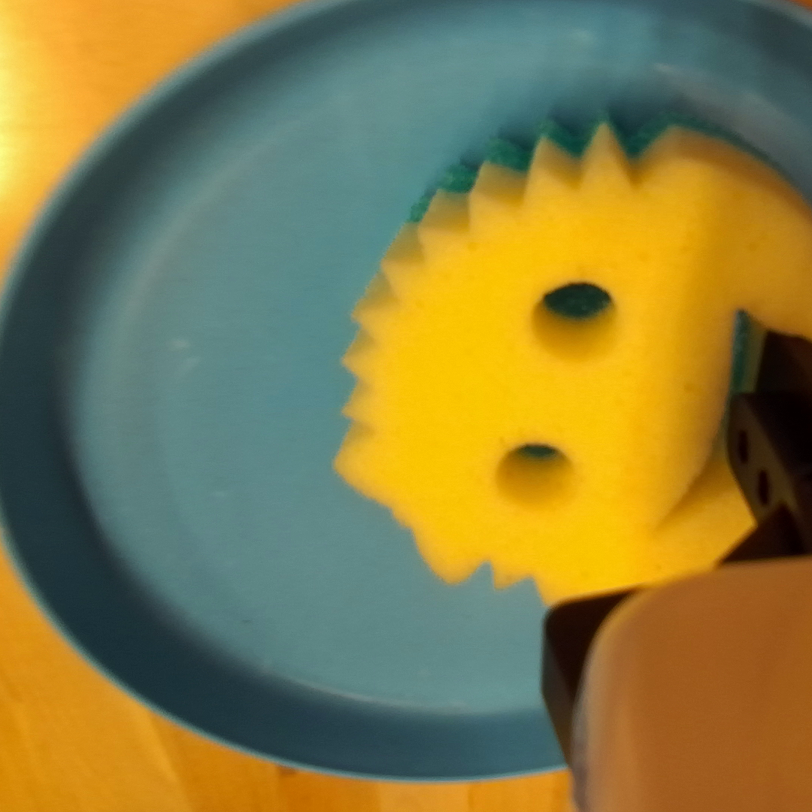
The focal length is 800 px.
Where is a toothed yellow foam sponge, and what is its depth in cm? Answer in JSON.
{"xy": [686, 237], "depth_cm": 13.3}
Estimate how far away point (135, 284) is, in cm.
17.3
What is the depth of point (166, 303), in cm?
17.7
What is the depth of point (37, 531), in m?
0.188
